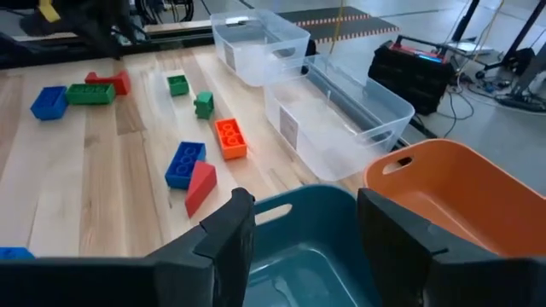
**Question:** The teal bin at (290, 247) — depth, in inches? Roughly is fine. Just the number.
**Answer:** 11

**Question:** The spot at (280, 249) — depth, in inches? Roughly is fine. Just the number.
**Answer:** 11

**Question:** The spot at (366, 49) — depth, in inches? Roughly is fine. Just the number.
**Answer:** 115

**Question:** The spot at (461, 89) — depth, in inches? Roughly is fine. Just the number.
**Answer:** 98

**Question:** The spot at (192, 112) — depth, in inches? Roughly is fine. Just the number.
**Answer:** 18

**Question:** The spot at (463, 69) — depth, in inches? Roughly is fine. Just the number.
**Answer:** 106

